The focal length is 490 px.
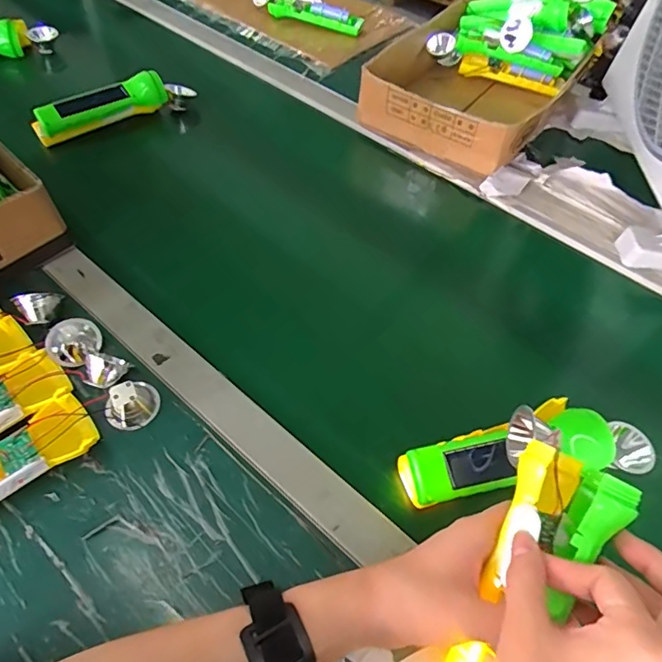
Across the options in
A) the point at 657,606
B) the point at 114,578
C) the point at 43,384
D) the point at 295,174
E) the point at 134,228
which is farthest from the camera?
the point at 295,174

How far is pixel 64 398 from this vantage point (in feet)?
1.271

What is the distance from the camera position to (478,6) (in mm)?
792

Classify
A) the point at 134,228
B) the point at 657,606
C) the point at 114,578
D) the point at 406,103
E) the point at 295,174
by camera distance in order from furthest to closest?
the point at 295,174, the point at 134,228, the point at 406,103, the point at 114,578, the point at 657,606

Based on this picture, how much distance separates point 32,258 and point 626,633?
534mm

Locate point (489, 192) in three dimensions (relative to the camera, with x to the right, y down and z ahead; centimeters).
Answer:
(20.0, -17.6, 62.4)

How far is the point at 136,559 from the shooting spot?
35.5 centimetres

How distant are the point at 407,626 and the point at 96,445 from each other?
26.8 cm

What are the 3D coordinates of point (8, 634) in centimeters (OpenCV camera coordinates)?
(-21.5, 20.2, 32.5)

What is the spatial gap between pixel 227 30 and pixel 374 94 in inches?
14.15

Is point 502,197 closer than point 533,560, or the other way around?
point 533,560

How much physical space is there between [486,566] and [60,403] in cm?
33.1

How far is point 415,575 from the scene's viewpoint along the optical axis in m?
0.302

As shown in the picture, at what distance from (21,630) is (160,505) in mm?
113

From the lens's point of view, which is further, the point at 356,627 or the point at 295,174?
the point at 295,174

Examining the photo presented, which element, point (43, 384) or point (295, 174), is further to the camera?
point (295, 174)

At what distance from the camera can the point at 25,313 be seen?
0.432 m

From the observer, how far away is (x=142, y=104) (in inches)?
25.20

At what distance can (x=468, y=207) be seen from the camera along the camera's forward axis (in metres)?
0.675

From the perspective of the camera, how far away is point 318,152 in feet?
3.833

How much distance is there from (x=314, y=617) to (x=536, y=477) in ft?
0.522

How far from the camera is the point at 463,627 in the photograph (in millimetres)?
277

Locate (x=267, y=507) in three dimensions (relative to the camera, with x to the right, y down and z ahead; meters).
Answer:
(-0.050, 0.137, 0.383)
